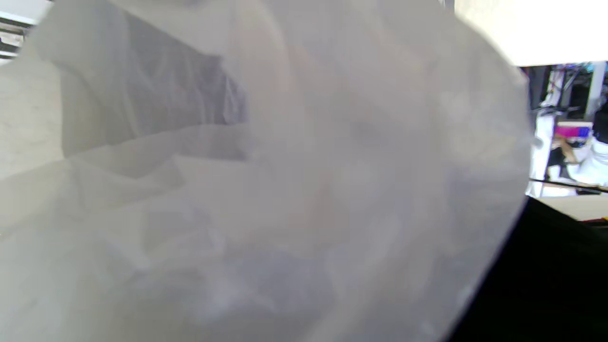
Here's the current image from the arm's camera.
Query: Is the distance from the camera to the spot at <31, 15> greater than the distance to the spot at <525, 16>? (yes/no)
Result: No
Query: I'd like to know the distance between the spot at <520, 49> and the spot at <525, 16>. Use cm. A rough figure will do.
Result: Somewhere around 18cm.
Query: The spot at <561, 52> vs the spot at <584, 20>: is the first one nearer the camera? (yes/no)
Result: No
